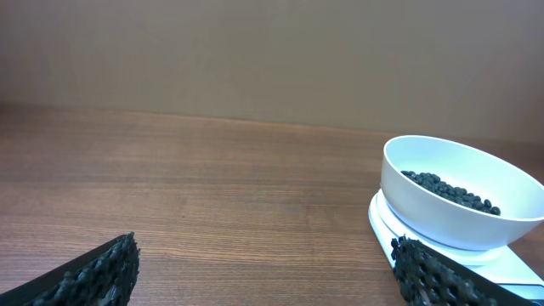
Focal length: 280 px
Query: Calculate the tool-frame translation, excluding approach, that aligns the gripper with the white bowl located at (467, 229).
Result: Move 18.1 centimetres right and 10.2 centimetres down.
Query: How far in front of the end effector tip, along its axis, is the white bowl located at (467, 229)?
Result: Approx. 12.6 centimetres.
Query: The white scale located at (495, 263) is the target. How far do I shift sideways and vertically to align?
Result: You'd go 24.1 centimetres right and 16.4 centimetres down.
